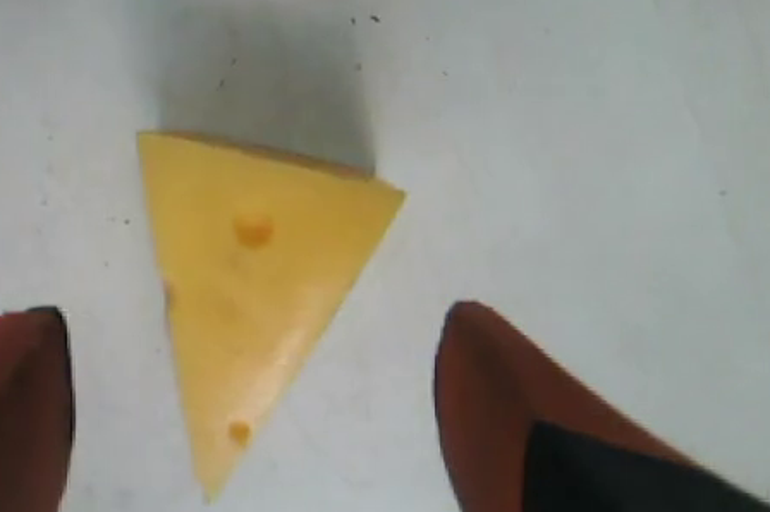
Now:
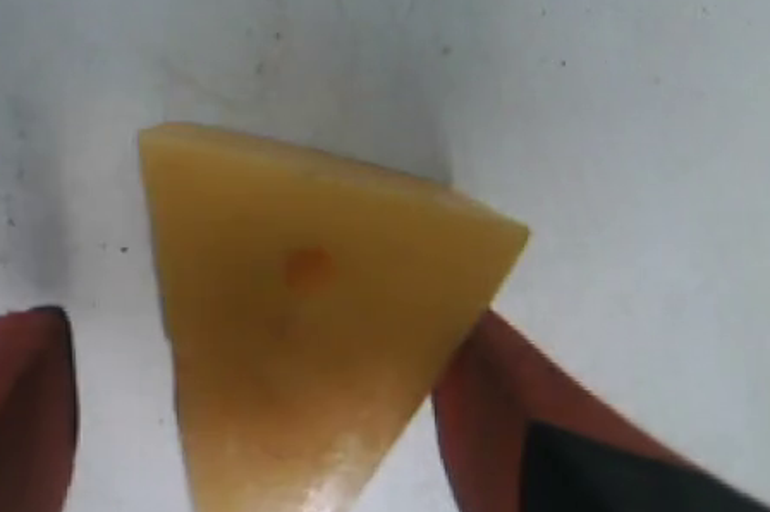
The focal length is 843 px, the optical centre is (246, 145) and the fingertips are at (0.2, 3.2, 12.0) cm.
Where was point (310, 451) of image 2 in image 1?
[259, 351]
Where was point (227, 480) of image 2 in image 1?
[203, 372]
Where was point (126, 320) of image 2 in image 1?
[130, 274]
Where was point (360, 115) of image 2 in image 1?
[296, 117]
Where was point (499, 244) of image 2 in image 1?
[383, 204]
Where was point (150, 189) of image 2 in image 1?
[145, 176]
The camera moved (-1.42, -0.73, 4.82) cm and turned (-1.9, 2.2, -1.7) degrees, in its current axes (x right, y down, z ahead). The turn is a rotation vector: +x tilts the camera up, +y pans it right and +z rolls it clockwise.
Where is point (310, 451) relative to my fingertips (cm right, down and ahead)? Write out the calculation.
In image 1: (259, 351)
Lens distortion: small
Corrected for the turn = (259, 351) rotated by (1.9, -2.2, 1.7) degrees = (221, 321)
Disparity in y = 321 - 451 = -130 px
Pixels from centre = 321 - 145 = 176 px
Depth = (focal length · move down - pixels from centre · move ahead) / disparity = (843 · (-0.73) - 176 · 4.82) / (-130) = (-615.39 - 848.32) / (-130) = -1463.71 / (-130) = 11.3 cm
Right of the camera = (x - centre x) · depth / focal length = (310 - 246) · 11.3 / 843 = 0.9 cm
Down from the camera = (y - centre y) · depth / focal length = (451 - 145) · 11.3 / 843 = 4.1 cm
From the fingertips = (right, down, depth) - fingertips = (0.9, 4.1, 11.3) - (0.2, 3.2, 12.0) = (0.7, 0.9, -0.7) cm
Between the fingers? yes
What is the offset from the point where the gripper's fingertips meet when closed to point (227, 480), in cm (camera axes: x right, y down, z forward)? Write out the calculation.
In image 1: (203, 372)
Lens distortion: small
Corrected for the turn = (203, 372) rotated by (1.9, -2.2, 1.7) degrees = (165, 341)
Disparity in y = 341 - 480 = -139 px
Pixels from centre = 341 - 145 = 196 px
Depth = (focal length · move down - pixels from centre · move ahead) / disparity = (843 · (-0.73) - 196 · 4.82) / (-139) = (-615.39 - 944.72) / (-139) = -1560.11 / (-139) = 11.2 cm
Right of the camera = (x - centre x) · depth / focal length = (227 - 246) · 11.2 / 843 = -0.3 cm
Down from the camera = (y - centre y) · depth / focal length = (480 - 145) · 11.2 / 843 = 4.5 cm
From the fingertips = (right, down, depth) - fingertips = (-0.3, 4.5, 11.2) - (0.2, 3.2, 12.0) = (-0.5, 1.3, -0.8) cm
Between the fingers? yes
